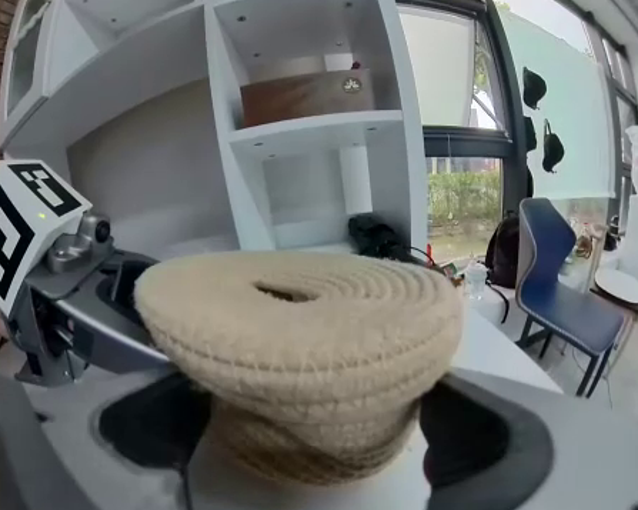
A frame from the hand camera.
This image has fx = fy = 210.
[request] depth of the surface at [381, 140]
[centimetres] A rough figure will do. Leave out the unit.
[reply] 37
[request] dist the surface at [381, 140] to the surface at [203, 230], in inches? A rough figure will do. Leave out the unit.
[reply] 23
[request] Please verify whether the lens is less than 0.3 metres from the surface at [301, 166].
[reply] No
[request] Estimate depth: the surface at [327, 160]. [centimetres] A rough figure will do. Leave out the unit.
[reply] 58
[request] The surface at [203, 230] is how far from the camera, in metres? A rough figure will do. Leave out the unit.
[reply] 0.64
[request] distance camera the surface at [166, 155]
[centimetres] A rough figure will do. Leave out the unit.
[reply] 56
